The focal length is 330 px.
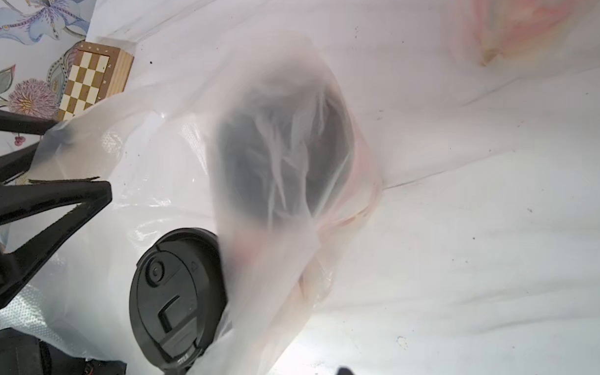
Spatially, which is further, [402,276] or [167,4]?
[167,4]

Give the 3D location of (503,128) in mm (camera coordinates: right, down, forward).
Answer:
(170, -46, 309)

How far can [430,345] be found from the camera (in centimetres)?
30.0

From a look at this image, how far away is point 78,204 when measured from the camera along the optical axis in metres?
0.163

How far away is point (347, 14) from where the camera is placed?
383mm

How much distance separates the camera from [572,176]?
286 millimetres

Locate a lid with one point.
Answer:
[177, 296]

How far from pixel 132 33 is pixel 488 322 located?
60.7 centimetres

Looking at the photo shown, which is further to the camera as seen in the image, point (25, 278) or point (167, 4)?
point (167, 4)

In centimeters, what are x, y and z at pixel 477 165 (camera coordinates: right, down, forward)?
(15.0, -1.7, 31.1)

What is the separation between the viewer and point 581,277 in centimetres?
27.3

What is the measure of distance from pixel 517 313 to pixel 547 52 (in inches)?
7.90

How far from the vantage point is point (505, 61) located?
0.317 metres

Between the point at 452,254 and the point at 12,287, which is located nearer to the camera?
the point at 12,287

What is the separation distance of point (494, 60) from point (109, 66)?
1.688 feet

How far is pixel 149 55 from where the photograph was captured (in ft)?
1.655

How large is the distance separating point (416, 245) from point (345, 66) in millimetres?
190

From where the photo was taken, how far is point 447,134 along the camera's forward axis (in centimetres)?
32.4
